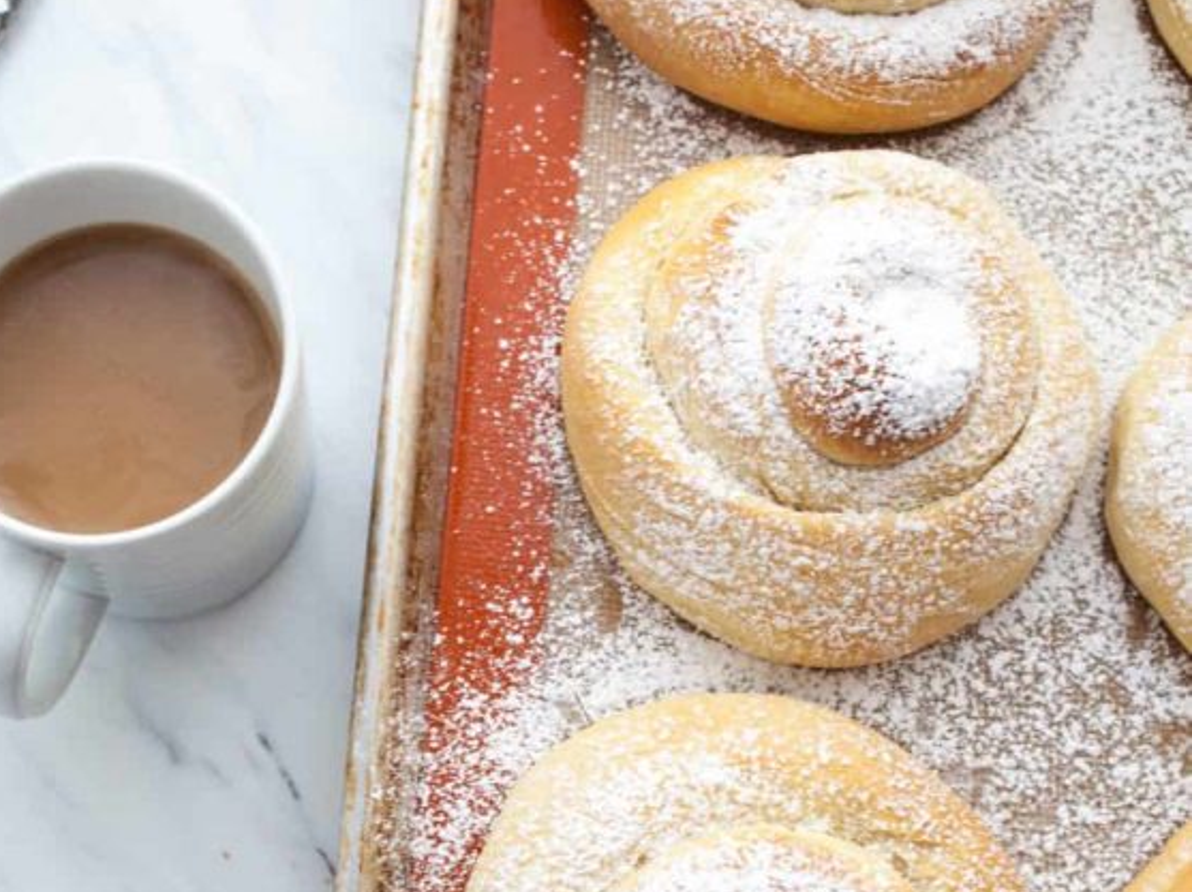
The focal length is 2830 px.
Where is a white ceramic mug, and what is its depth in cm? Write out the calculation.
Pixel: (127, 563)
Endpoints: (41, 713), (110, 161)
Size in the image = √((110 - 41)² + (713 - 161)²) = 556 px
Physical size ≈ 12.0 cm
Depth = focal length · physical size / size in the image = 2830 · 12.0 / 556 = 61.1 cm
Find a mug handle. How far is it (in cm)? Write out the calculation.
Pixel: (24, 629)
Endpoints: (11, 715), (37, 548)
Size in the image = √((37 - 11)² + (715 - 548)²) = 169 px
Physical size ≈ 3.5 cm
Depth = focal length · physical size / size in the image = 2830 · 3.5 / 169 = 58.6 cm
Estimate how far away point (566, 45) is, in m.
0.676
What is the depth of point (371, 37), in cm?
70.9
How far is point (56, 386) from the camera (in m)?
0.618
